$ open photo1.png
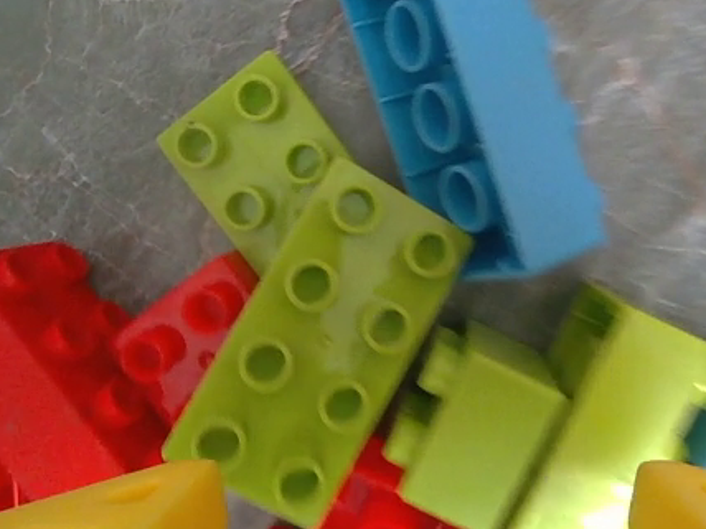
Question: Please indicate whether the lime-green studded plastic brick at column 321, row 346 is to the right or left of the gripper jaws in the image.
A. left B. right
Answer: A

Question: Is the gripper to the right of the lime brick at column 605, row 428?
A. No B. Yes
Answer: A

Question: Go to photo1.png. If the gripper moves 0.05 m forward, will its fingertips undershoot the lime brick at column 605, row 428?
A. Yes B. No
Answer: B

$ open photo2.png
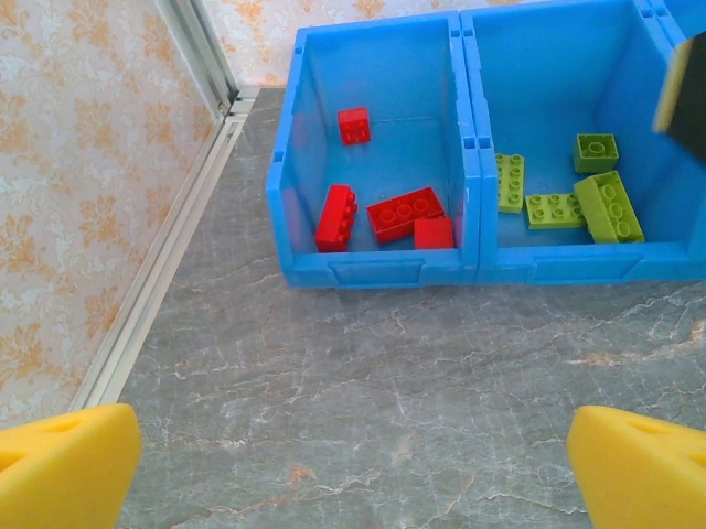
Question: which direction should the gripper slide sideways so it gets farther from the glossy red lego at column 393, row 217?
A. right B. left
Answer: B

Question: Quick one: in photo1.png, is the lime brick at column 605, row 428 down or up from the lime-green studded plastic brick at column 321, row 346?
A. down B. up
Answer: A

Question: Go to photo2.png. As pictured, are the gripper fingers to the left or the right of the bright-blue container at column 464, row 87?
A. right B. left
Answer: B

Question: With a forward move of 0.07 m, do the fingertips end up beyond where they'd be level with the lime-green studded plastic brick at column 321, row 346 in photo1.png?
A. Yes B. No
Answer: A

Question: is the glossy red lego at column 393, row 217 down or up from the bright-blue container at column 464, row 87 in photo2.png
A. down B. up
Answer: A

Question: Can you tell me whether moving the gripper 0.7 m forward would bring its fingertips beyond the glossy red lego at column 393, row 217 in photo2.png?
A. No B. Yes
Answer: B

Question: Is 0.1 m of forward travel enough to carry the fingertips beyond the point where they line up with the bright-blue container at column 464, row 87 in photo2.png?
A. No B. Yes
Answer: A

